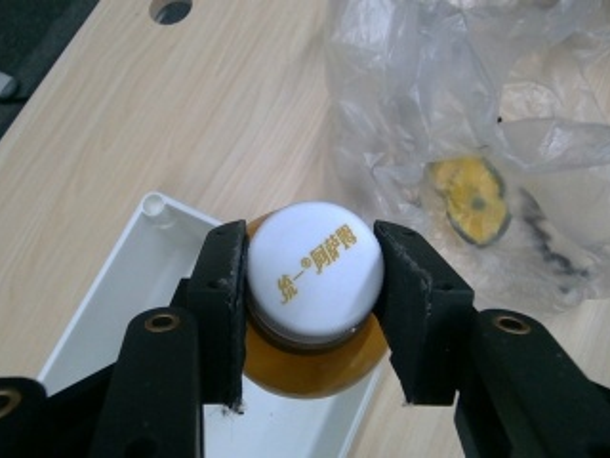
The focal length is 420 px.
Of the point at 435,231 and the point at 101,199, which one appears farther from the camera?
the point at 101,199

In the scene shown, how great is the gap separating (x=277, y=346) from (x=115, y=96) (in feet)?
1.363

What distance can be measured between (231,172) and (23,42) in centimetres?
138.1

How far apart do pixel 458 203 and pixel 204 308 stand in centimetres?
32.9

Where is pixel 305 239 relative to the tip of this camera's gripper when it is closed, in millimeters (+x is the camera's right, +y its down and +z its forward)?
(-1, -5, -20)

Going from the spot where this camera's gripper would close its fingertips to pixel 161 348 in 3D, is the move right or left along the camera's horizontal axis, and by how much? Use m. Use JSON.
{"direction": "left", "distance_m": 0.023}

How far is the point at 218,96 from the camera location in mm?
417

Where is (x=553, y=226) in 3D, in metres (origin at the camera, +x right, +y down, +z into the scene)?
(0.205, -0.002, 0.357)

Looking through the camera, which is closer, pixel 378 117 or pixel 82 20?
pixel 378 117

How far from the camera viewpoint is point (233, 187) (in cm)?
38.9

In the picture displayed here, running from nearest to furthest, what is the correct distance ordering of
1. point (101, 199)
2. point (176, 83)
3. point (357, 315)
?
point (357, 315) → point (101, 199) → point (176, 83)

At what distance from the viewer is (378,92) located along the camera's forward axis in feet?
1.089

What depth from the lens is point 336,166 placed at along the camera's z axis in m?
0.327

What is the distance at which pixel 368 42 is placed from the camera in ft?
1.094

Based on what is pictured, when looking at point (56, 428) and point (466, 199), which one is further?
point (466, 199)

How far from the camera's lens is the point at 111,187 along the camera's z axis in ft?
1.294

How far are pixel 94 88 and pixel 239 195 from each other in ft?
0.679

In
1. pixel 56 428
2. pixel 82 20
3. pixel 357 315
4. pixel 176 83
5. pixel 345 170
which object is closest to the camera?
pixel 56 428

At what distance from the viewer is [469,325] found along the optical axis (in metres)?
0.075

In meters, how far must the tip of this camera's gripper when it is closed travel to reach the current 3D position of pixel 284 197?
0.273

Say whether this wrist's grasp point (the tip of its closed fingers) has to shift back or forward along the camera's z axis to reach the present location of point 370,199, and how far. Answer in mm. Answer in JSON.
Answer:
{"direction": "forward", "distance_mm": 192}

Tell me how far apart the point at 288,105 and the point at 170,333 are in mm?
372

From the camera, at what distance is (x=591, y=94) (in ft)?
1.305

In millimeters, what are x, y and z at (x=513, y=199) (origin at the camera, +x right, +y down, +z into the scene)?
(178, -25, 367)

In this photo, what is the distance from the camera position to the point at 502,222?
0.358m

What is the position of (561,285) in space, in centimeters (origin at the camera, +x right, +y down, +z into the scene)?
(19.1, 4.2, 32.2)

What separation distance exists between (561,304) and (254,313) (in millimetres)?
303
